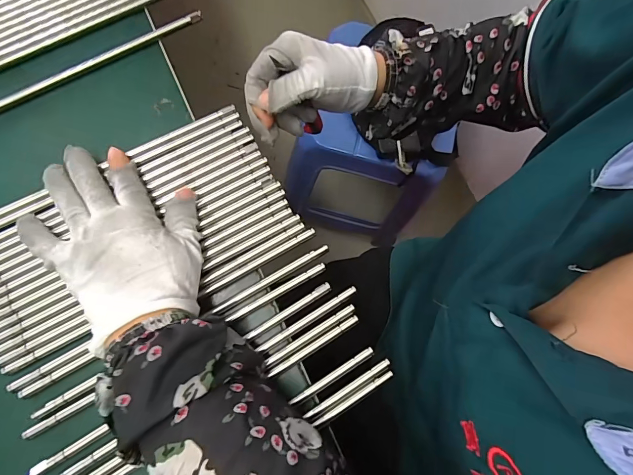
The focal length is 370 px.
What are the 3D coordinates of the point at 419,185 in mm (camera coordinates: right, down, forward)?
(190, -96, 697)

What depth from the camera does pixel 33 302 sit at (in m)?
0.27

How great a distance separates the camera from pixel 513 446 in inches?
7.29

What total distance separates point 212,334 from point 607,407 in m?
0.19

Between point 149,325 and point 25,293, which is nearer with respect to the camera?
point 149,325

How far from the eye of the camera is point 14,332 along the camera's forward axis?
26.3 cm

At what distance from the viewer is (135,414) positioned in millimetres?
195

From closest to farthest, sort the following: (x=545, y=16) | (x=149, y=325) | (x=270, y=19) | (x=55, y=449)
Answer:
(x=149, y=325), (x=55, y=449), (x=545, y=16), (x=270, y=19)

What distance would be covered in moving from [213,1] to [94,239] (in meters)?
1.20

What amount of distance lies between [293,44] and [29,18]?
0.24 m

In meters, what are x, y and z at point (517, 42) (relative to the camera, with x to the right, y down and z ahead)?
(0.164, -0.160, 0.310)

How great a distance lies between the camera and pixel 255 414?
0.695ft

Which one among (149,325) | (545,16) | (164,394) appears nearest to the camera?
(164,394)

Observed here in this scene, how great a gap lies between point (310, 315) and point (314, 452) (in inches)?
3.84

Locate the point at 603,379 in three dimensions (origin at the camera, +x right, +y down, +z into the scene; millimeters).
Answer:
(111, 55, 149)

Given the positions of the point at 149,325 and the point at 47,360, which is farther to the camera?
the point at 47,360

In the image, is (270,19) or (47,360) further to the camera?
(270,19)

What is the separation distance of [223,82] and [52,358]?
39.09 inches

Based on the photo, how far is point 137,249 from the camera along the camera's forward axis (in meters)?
0.25

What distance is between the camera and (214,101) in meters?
1.04

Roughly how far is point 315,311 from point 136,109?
0.854 ft

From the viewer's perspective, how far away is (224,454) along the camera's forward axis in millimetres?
185

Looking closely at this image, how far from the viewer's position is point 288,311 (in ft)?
0.94
